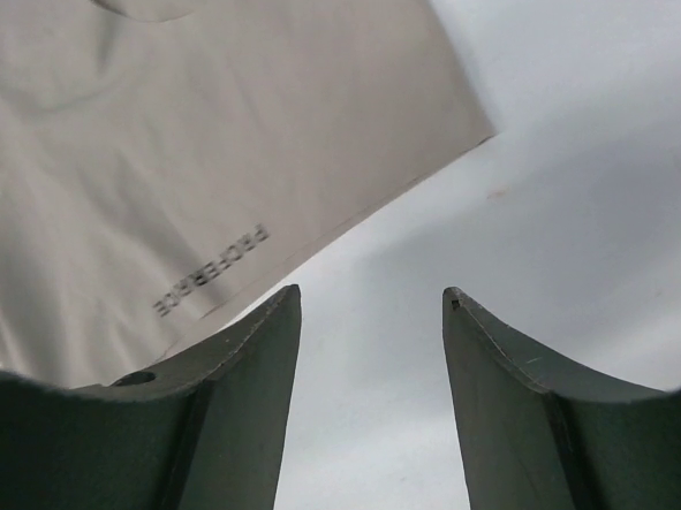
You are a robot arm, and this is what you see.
Which way, and how far, should the hand shift sideways to be centered on the cream garment at x=203, y=126?
(A) right by 78 millimeters
(B) left by 78 millimeters
(B) left by 78 millimeters
Quick check: fingertips to the cream garment at x=203, y=126, along the approach axis, how far?
(A) 94 millimeters
(B) 66 millimeters
(C) 134 millimeters
(A) 94 millimeters
